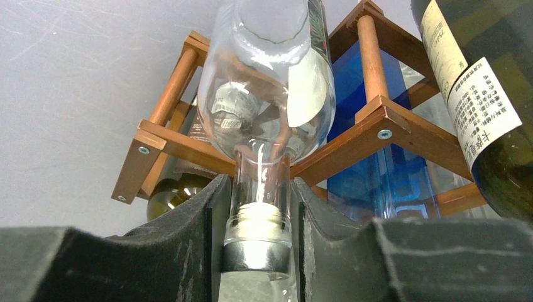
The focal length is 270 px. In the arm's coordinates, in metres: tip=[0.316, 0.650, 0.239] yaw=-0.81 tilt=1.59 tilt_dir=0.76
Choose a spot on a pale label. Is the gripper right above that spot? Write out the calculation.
Pale label: pixel (483, 116)
Going straight down, the gripper lands at: (260, 183)
Error right in the image ≈ 0.112 m
Error up in the image ≈ 0.012 m
Image right, in the arm's axes = (cos(yaw), sin(yaw)) = (cos(-0.81), sin(-0.81)) = (0.689, -0.724)
Image up, in the arm's axes = (-sin(yaw), cos(yaw)) = (0.724, 0.689)
Move = error right · image right + error up · image up = 0.112 · (0.689, -0.724) + 0.012 · (0.724, 0.689) = (0.086, -0.073) m
Target = tip + move = (0.316, 0.650) + (0.086, -0.073) = (0.402, 0.577) m
Length of the move = √(0.086² + (-0.073)²) = 0.113 m
Lined up (within 0.02 m)? 0.113 ≥ 0.02, so no
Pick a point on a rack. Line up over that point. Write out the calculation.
Rack: pixel (365, 26)
Going straight down, the gripper lands at: (260, 183)
Error right in the image ≈ 0.082 m
Error up in the image ≈ 0.122 m
Image right, in the arm's axes = (cos(yaw), sin(yaw)) = (cos(-0.81), sin(-0.81)) = (0.689, -0.724)
Image up, in the arm's axes = (-sin(yaw), cos(yaw)) = (0.724, 0.689)
Move = error right · image right + error up · image up = 0.082 · (0.689, -0.724) + 0.122 · (0.724, 0.689) = (0.145, 0.025) m
Target = tip + move = (0.316, 0.650) + (0.145, 0.025) = (0.461, 0.675) m
Length of the move = √(0.145² + 0.025²) = 0.147 m
Lined up before the move (within 0.02 m)? 0.147 ≥ 0.02, so no
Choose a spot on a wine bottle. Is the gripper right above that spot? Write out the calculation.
Wine bottle: pixel (476, 34)
Going straight down, the gripper lands at: (260, 183)
Error right in the image ≈ 0.127 m
Error up in the image ≈ 0.059 m
Image right, in the arm's axes = (cos(yaw), sin(yaw)) = (cos(-0.81), sin(-0.81)) = (0.689, -0.724)
Image up, in the arm's axes = (-sin(yaw), cos(yaw)) = (0.724, 0.689)
Move = error right · image right + error up · image up = 0.127 · (0.689, -0.724) + 0.059 · (0.724, 0.689) = (0.130, -0.051) m
Target = tip + move = (0.316, 0.650) + (0.130, -0.051) = (0.446, 0.599) m
Length of the move = √(0.130² + (-0.051)²) = 0.140 m
Lined up (within 0.02 m)? 0.140 ≥ 0.02, so no
